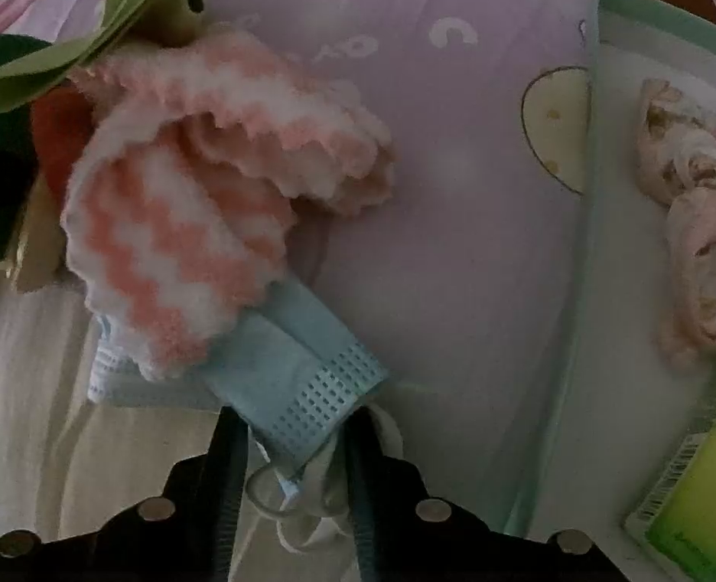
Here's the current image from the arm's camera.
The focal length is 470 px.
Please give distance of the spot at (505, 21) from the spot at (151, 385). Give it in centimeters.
about 19cm

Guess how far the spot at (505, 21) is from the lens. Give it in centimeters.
about 17cm

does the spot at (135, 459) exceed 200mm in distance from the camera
no

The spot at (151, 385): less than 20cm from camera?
yes

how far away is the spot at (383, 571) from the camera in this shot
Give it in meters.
about 0.07m

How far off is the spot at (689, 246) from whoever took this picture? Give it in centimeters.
about 11cm

